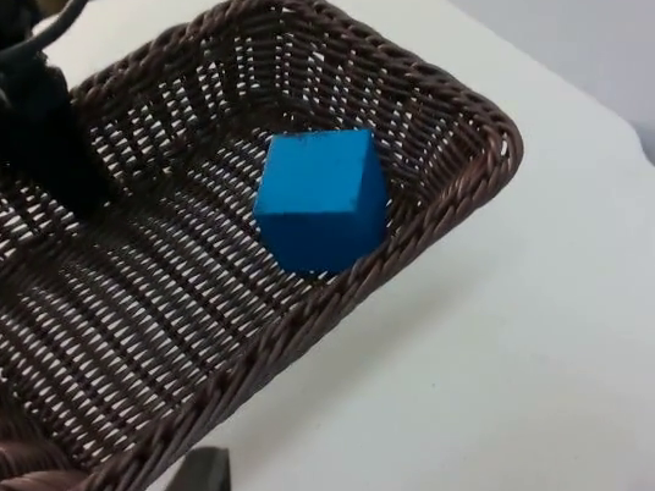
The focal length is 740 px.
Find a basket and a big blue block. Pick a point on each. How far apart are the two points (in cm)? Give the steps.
Basket: at (59, 354), depth ~ 39.9 cm
Big blue block: at (319, 209), depth ~ 36.1 cm
Difference in the image plane ~ 15.5 cm
Depth difference = 39.9 - 36.1 = 3.8 cm
Straight-line distance = sqrt(difference in the image plane**2 + depth difference**2) = sqrt(15.5**2 + 3.8**2) = 16.0 cm
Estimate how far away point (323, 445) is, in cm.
51.5
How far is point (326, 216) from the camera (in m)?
0.362
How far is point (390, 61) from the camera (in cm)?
41.3
